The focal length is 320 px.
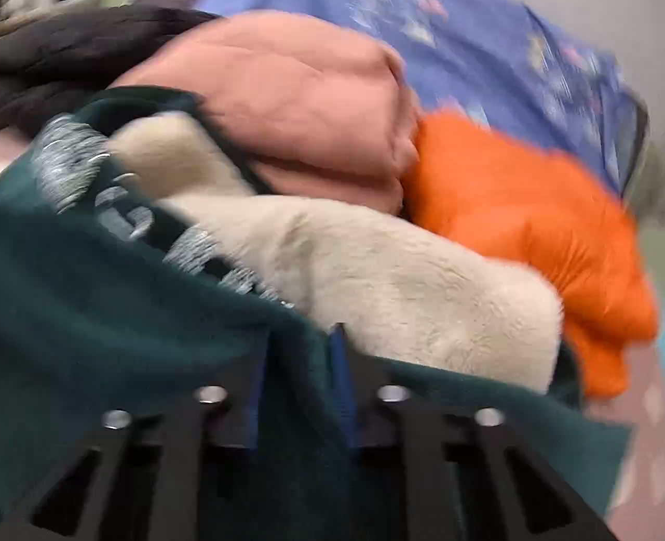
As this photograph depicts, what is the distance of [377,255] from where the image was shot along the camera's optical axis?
0.116m

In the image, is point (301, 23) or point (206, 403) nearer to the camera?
point (206, 403)

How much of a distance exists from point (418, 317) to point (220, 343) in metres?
0.069

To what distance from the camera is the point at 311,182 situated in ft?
0.575

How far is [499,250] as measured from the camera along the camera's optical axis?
6.33 inches

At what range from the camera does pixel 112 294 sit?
0.294 ft

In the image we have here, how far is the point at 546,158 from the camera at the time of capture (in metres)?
0.275

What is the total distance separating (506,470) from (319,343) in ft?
0.226

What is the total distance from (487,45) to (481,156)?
718 mm

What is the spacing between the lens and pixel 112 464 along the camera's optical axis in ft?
0.146

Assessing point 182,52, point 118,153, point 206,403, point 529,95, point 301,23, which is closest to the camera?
point 206,403

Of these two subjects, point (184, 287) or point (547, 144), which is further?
point (547, 144)

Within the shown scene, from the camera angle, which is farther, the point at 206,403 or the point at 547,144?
the point at 547,144

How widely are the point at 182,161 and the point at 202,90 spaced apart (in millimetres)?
65

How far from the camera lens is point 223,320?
9.8 cm

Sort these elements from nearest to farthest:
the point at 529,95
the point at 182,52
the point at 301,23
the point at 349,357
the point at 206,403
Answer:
the point at 206,403
the point at 349,357
the point at 182,52
the point at 301,23
the point at 529,95

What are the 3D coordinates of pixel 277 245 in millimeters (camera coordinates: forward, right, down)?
(112, -20, -9)

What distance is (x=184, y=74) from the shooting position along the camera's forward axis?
0.159 meters

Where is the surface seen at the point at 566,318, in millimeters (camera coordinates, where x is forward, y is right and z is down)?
(164, 154, 34)

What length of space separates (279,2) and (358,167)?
2.970ft

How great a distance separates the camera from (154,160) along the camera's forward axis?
124mm

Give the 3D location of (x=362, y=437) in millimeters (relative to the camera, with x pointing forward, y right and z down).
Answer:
(65, 7, 38)

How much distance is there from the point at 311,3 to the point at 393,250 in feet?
3.090
